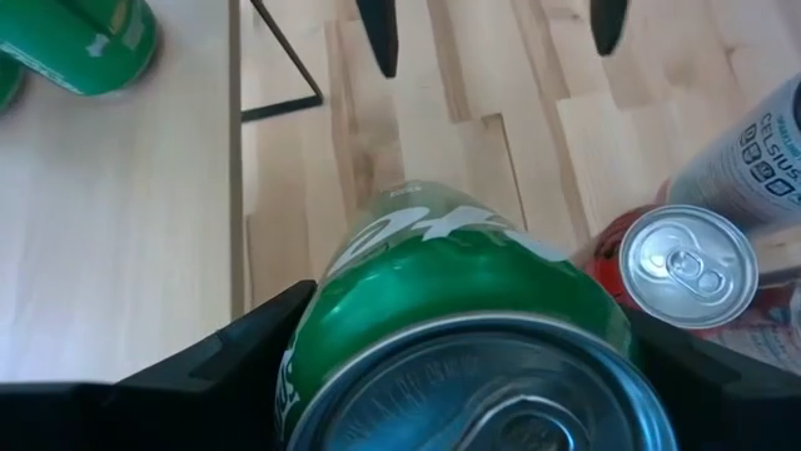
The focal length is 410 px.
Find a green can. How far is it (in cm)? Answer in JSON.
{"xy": [463, 340], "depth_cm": 6.0}
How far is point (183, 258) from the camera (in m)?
0.192
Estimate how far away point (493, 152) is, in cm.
33.0
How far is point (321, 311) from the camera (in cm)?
6.9
